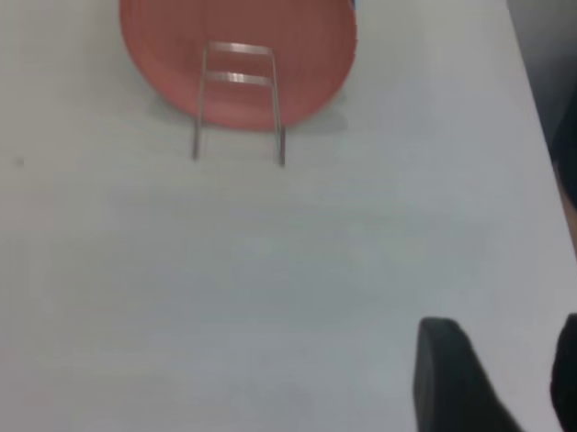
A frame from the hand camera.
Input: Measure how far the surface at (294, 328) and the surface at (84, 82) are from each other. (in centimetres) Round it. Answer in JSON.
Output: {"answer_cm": 34}
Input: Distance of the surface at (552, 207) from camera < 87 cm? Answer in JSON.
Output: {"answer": true}
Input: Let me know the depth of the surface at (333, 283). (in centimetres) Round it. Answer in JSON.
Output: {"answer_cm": 48}
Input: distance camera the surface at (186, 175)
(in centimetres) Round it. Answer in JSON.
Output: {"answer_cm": 53}
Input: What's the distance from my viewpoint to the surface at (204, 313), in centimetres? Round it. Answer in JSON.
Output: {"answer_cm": 46}
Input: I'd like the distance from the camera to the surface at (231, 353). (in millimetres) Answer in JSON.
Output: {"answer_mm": 444}
